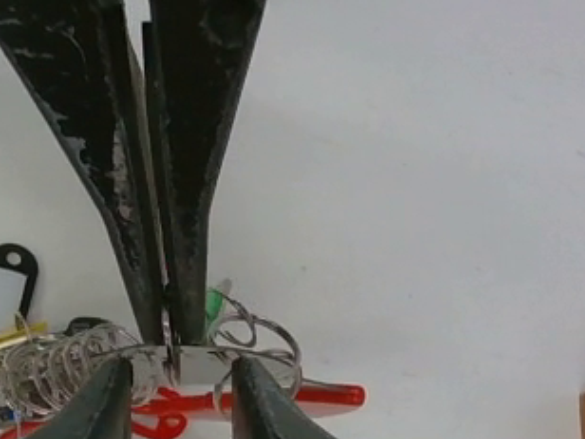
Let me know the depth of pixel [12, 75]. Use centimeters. about 31.5 centimeters
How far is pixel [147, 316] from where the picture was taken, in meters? about 0.150 meters
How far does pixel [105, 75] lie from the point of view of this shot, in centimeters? about 11.3 centimeters
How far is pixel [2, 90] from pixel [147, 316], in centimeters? about 20.1 centimeters
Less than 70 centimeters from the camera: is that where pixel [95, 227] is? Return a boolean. true
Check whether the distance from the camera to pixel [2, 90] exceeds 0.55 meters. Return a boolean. false
